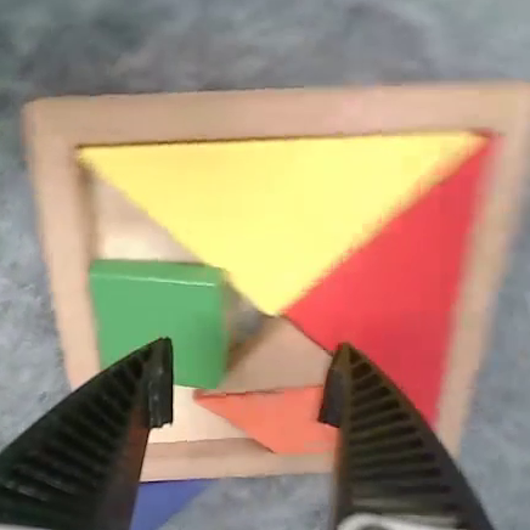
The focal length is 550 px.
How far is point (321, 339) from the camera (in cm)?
16.3
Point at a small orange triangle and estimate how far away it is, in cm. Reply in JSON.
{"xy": [274, 422], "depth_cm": 17.6}
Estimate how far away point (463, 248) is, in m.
0.15
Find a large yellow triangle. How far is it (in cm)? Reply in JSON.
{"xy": [268, 204], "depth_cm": 14.4}
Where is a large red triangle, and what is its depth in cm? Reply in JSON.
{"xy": [413, 297], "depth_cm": 15.9}
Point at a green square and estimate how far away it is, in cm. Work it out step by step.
Location: (156, 315)
Edge pixels: (95, 320), (227, 327)
Size in the image = √((227 - 95)² + (327 - 320)²) = 132 px
Actual size ≈ 3.8 cm
Depth = focal length × actual size / size in the image = 550 × 3.8 / 132 = 15.8 cm
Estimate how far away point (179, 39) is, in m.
0.13
